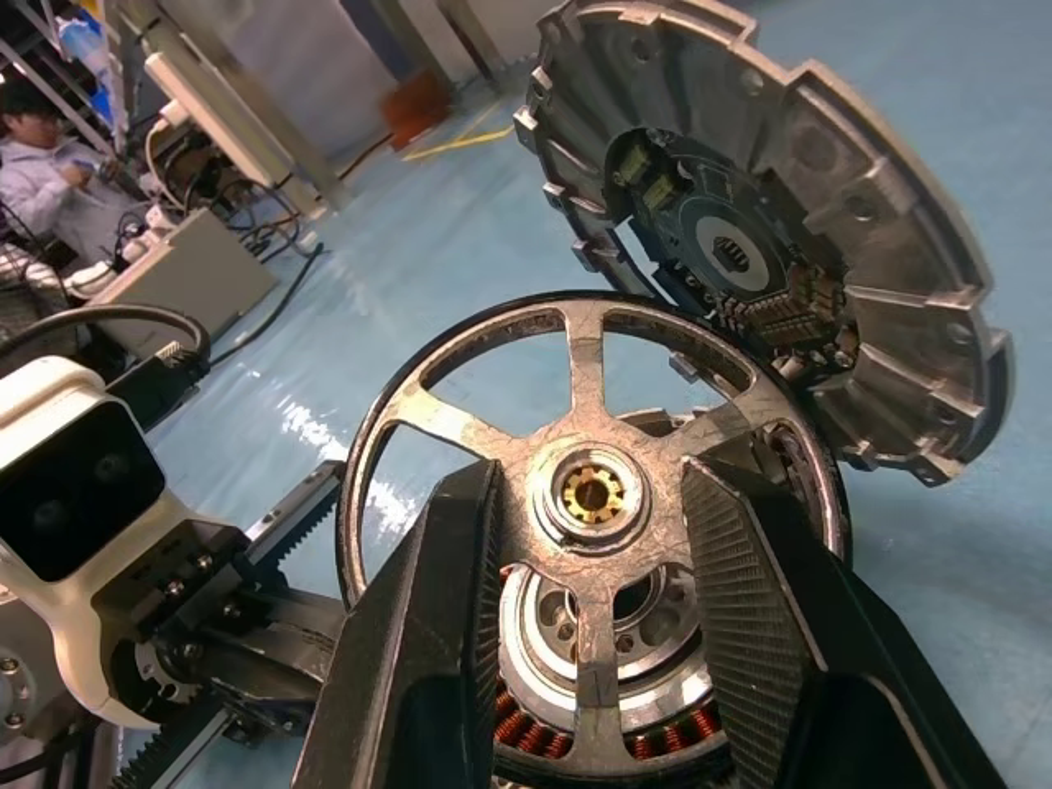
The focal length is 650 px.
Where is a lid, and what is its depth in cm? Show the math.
Location: (791, 222)
Endpoints: (542, 46), (1009, 393)
Apparent span = sqrt((1009 - 542)^2 + (393 - 46)^2) = 582 px
True span ≈ 8.0 cm
Depth = focal length * true span / apparent span = 650 * 8.0 / 582 = 8.9 cm
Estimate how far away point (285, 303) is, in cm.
63.6
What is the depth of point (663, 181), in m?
0.107
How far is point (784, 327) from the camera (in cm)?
10.6
